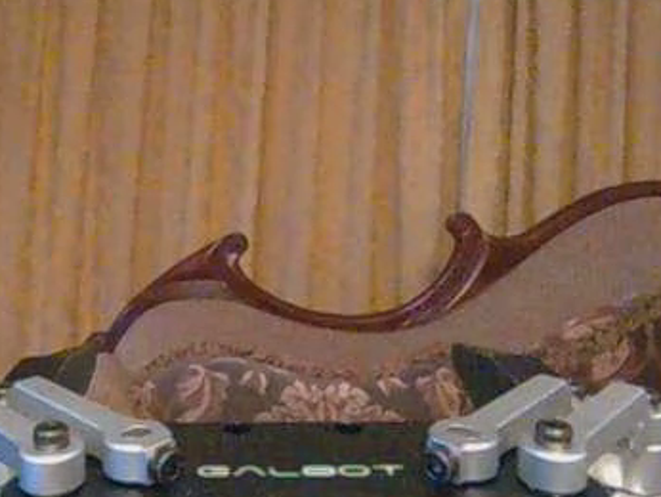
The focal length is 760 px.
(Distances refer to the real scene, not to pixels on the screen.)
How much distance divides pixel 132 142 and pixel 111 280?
0.433m

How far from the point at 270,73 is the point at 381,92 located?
13.71 inches

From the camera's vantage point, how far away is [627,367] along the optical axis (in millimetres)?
1653

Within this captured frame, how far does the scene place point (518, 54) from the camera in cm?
238.2

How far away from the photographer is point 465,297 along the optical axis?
74.60 inches

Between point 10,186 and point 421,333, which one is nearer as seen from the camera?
point 421,333

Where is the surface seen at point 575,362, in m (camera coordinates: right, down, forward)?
(0.502, 0.231, 1.652)

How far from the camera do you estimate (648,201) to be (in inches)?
75.84

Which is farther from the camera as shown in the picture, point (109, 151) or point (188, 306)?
point (109, 151)

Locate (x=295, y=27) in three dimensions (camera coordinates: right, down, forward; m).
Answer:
(-0.109, -0.682, 2.283)

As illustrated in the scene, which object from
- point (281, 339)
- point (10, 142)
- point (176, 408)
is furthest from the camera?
point (10, 142)

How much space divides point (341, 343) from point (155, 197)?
33.32 inches

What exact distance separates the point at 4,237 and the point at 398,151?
1.248 metres

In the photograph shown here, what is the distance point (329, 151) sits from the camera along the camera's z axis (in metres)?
2.338

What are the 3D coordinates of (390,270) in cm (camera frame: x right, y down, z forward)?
(18.1, 6.4, 239.4)

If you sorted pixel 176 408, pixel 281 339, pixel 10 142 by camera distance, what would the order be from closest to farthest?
pixel 176 408 < pixel 281 339 < pixel 10 142

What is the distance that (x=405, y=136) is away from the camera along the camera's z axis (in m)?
2.335

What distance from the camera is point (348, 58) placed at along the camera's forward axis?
231.5 cm

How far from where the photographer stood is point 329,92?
231.8cm

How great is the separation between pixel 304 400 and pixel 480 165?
43.80 inches

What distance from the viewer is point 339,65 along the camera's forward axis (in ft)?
7.589

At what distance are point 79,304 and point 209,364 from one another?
2.972 ft

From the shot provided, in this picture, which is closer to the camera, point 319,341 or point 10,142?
point 319,341
